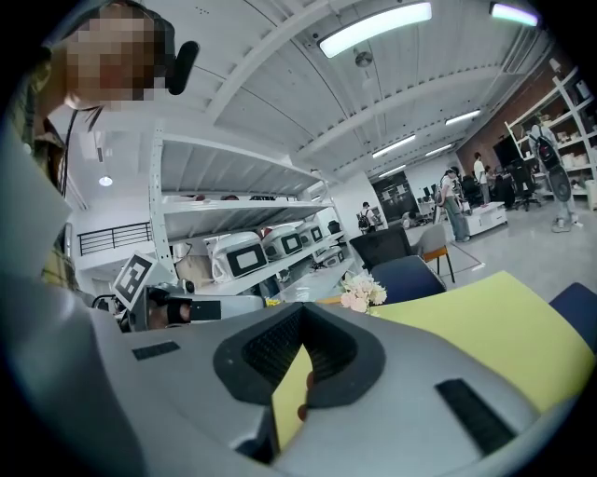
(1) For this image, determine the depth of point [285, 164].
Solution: The range from the camera to point [285, 164] is 1320 mm.
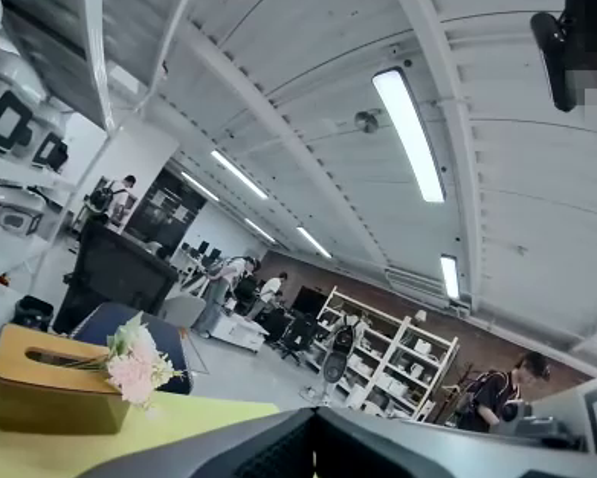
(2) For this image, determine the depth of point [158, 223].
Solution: The range from the camera to point [158, 223] is 4692 mm.
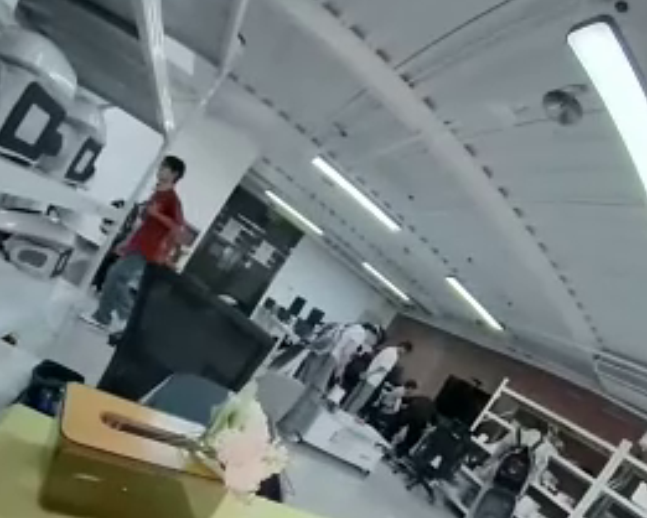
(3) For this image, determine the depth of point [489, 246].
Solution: The range from the camera to point [489, 246] is 4035 mm.
